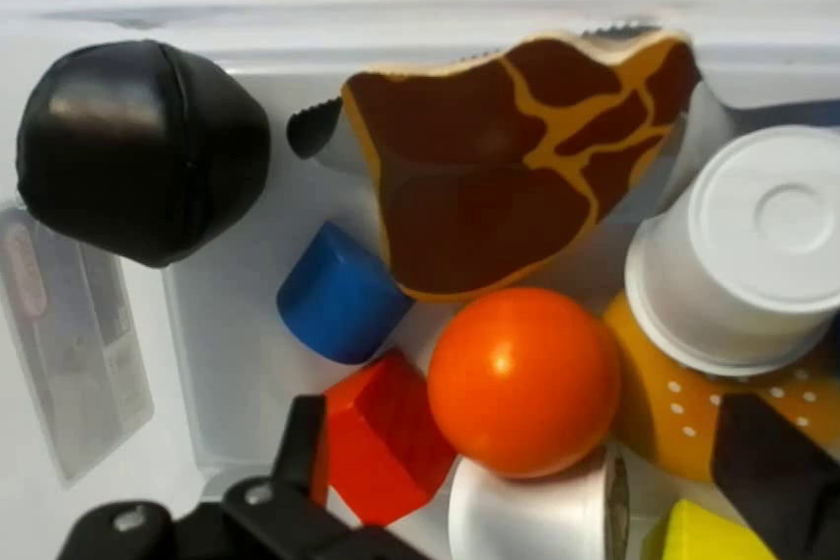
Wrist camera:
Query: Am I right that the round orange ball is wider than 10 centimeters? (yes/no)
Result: No
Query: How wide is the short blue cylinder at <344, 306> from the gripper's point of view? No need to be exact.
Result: 3 centimeters
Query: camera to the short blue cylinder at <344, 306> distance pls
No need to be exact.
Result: 21 centimeters
